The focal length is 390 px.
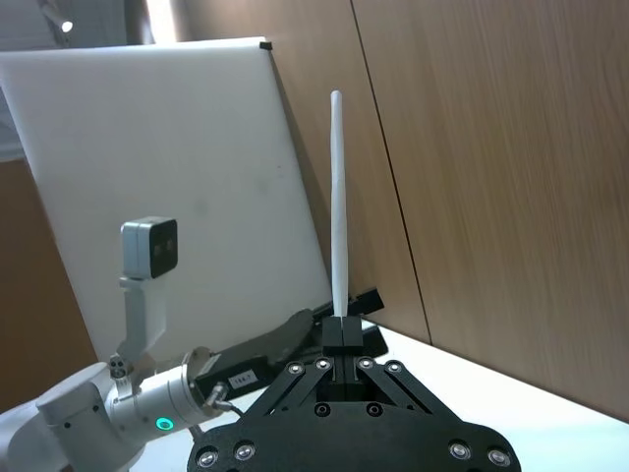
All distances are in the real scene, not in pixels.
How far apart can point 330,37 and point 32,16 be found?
255.2 centimetres

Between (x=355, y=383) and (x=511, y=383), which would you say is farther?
(x=511, y=383)

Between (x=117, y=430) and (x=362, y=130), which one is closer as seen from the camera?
(x=117, y=430)

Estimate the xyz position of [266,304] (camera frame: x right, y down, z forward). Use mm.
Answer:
(-120, 164, 934)

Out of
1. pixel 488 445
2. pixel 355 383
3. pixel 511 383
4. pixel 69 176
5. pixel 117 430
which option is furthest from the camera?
pixel 69 176

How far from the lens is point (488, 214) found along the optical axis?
1.618 ft

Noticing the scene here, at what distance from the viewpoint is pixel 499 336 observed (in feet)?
1.77

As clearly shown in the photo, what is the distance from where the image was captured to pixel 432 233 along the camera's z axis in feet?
1.97

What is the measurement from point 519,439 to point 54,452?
0.46m

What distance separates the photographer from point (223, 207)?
0.88 m

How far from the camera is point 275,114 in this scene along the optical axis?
3.016ft

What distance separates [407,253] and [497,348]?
0.21 metres

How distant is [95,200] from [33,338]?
0.33m

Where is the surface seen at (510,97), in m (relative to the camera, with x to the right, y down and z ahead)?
(0.212, -0.151, 0.418)

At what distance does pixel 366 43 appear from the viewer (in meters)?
0.61

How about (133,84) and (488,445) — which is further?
(133,84)

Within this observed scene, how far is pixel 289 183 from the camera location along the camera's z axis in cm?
94.2

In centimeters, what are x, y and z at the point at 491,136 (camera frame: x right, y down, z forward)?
(20.7, -11.8, 45.4)

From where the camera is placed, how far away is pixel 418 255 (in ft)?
2.13

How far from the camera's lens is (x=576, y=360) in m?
0.44

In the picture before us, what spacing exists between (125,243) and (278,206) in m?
0.66

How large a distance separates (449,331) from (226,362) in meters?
0.45

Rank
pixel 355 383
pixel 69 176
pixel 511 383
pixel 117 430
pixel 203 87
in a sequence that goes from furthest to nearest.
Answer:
1. pixel 203 87
2. pixel 69 176
3. pixel 511 383
4. pixel 117 430
5. pixel 355 383
